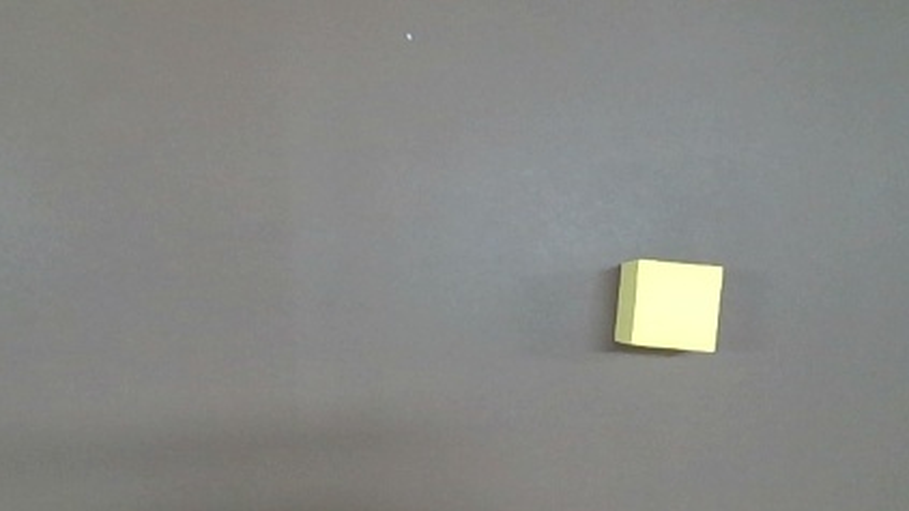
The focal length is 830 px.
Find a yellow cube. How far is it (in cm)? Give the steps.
Pixel: (669, 301)
Edge pixels: (620, 301), (718, 309)
Apparent span = sqrt((718 - 620)**2 + (309 - 301)**2) = 98 px
Physical span ~ 6.9 cm
Depth = focal length * physical span / apparent span = 830 * 6.9 / 98 = 58.4 cm
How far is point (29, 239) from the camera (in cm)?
68.1
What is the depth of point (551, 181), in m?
0.66
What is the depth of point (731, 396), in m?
0.65
